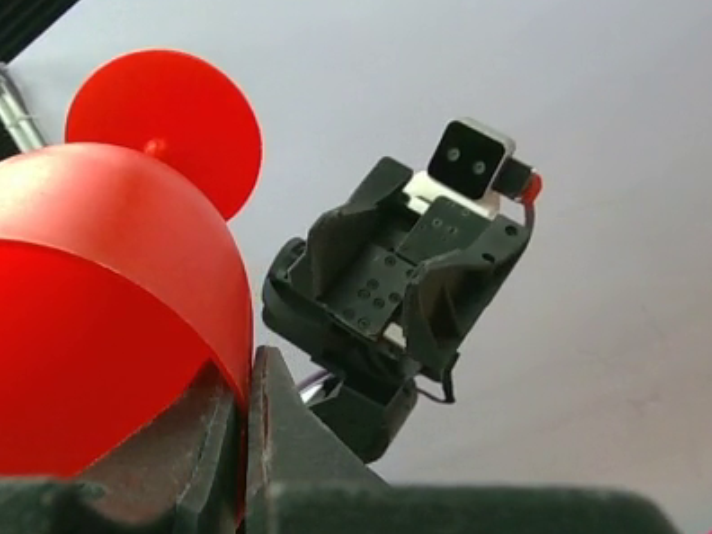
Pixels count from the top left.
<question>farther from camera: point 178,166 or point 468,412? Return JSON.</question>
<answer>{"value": "point 468,412"}</answer>
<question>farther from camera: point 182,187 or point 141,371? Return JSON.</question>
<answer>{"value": "point 182,187"}</answer>
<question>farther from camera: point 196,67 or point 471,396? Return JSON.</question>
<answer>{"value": "point 471,396"}</answer>
